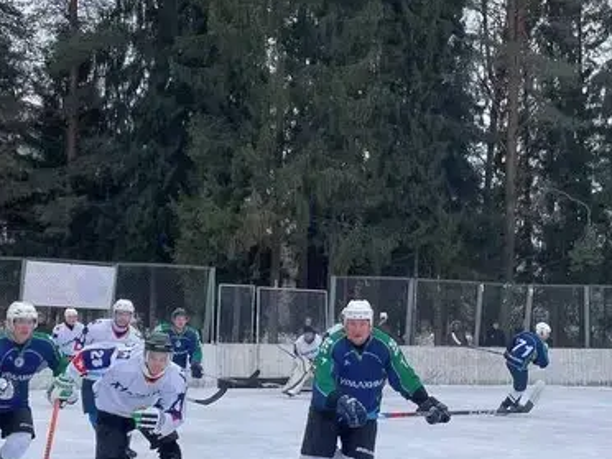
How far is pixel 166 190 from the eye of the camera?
31.6 m

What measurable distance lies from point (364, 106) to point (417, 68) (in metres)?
4.86

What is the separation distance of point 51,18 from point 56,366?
27274 millimetres

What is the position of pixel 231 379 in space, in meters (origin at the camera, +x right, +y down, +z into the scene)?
(-1.42, 2.84, 20.77)

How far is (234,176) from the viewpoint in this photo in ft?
95.0

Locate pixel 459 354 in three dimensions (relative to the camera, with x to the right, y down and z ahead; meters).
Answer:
(3.40, 2.76, 24.08)

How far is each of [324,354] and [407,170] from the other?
992 inches

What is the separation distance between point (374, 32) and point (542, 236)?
10.2 meters

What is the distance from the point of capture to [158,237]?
103 ft

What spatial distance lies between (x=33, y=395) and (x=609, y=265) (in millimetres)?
22684

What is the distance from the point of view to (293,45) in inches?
1186

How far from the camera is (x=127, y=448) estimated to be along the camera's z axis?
282 inches

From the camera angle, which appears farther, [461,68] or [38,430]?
[461,68]

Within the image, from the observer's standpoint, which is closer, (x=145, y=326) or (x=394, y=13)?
(x=145, y=326)

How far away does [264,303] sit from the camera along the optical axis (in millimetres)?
22338

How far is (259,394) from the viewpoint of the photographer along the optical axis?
774 inches

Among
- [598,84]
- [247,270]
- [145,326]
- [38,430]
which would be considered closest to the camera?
[38,430]

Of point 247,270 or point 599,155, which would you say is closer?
point 247,270

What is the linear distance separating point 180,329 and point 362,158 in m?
18.8

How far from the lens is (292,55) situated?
98.4ft

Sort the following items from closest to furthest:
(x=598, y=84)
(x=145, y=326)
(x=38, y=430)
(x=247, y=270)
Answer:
(x=38, y=430)
(x=145, y=326)
(x=247, y=270)
(x=598, y=84)

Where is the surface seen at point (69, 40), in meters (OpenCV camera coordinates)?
(-6.59, -5.27, 31.34)

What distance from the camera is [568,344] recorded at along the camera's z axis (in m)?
25.1
